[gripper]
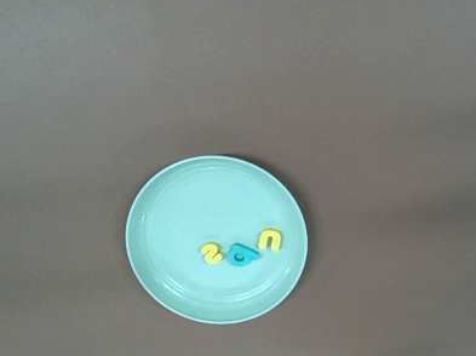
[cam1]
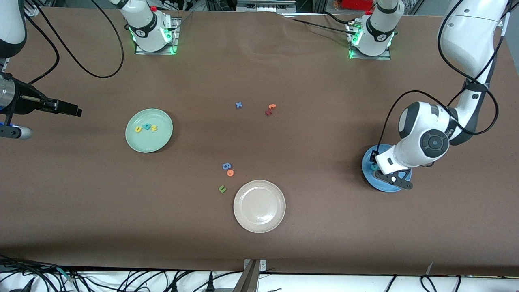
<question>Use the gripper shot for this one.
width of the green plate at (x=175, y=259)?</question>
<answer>20.0 cm</answer>
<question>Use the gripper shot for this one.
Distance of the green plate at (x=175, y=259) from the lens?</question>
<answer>54.3 cm</answer>
